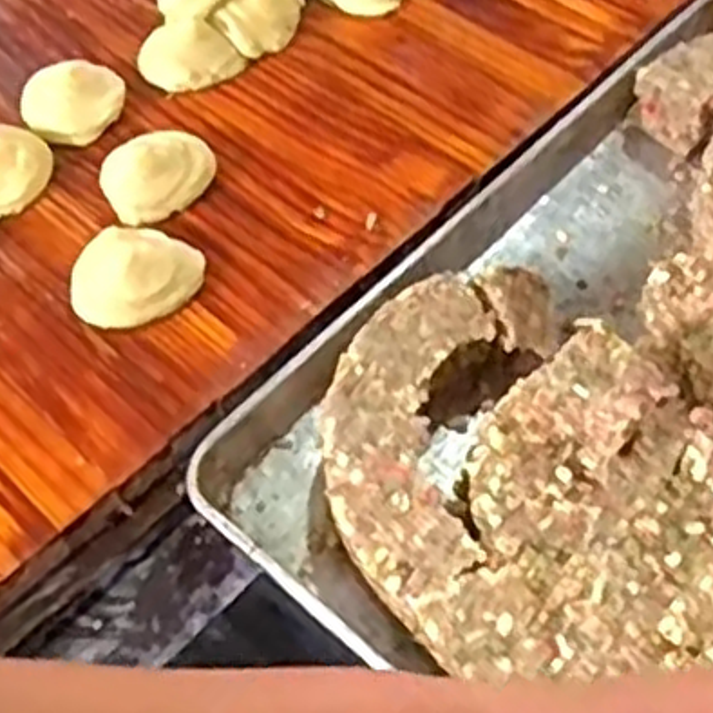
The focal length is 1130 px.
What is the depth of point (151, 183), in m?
0.812
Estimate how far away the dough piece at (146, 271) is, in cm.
76.5
